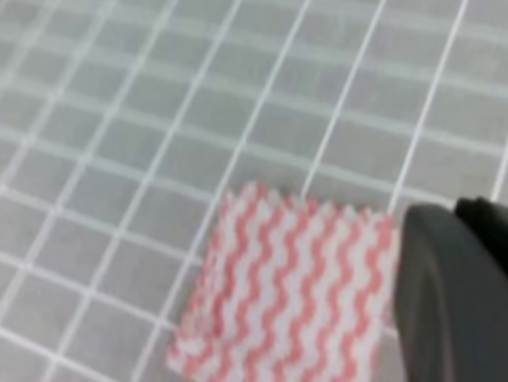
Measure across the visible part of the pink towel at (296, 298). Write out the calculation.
True size ~ 10.1 cm
Edges: (199, 276), (382, 319)
Apparent size = sqrt((382 - 199)**2 + (319 - 276)**2) = 188 px
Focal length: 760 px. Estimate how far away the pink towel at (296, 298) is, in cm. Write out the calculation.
Depth = focal length * true size / apparent size = 760 * 10.1 / 188 = 40.8 cm
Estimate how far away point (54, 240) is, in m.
0.480
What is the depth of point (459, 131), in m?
0.459
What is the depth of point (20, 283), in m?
0.467
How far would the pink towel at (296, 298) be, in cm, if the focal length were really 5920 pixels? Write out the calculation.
Depth = focal length * true size / apparent size = 5920 * 10.1 / 188 = 318.0 cm
